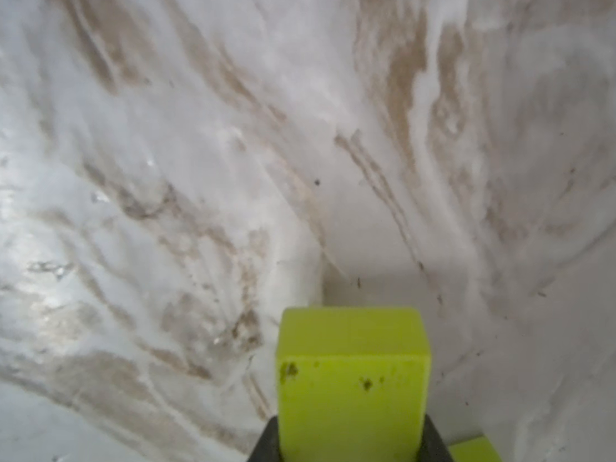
How should the TCP move, along its own three axes, to reach the lime green block at (352, 356)? A rough figure will do. Use a full sentence.
Answer:
In the end effector's own frame, reaching the lime green block at (352, 356) takes a move of 0.00 m left, 0.04 m up and 0.01 m back.
